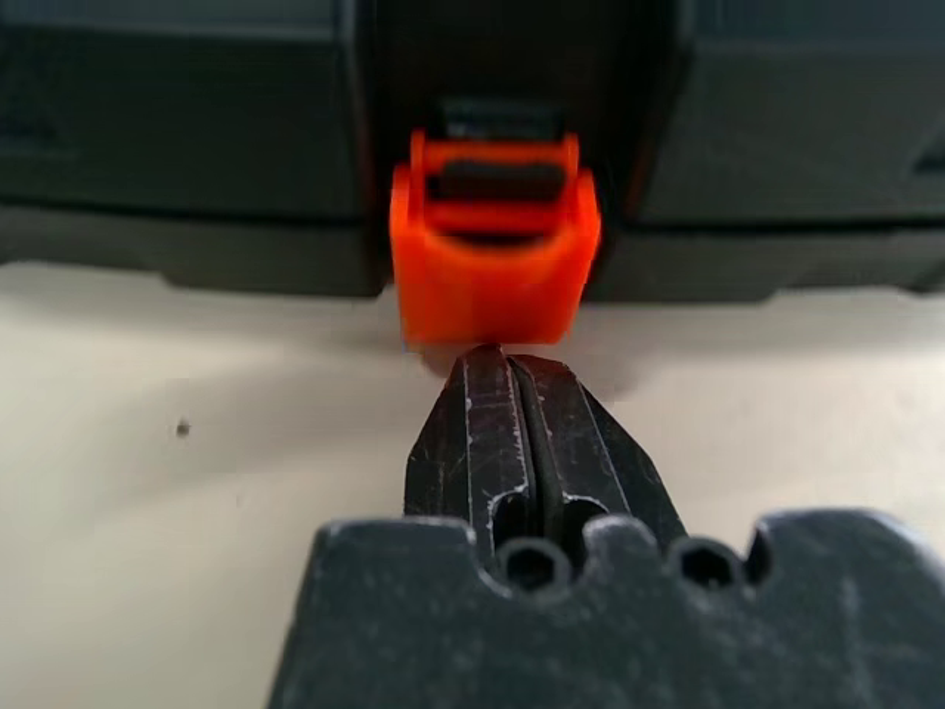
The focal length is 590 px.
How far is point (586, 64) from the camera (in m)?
0.069
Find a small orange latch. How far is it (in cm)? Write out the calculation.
Location: (496, 275)
Opposite edges: (391, 240), (600, 234)
Size in pixels = √((600 - 391)² + (240 - 234)²) = 209 px
Actual size ≈ 2.5 cm
Depth = focal length × actual size / size in pixels = 590 × 2.5 / 209 = 7.1 cm
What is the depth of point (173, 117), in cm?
6.5
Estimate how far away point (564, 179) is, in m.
0.071
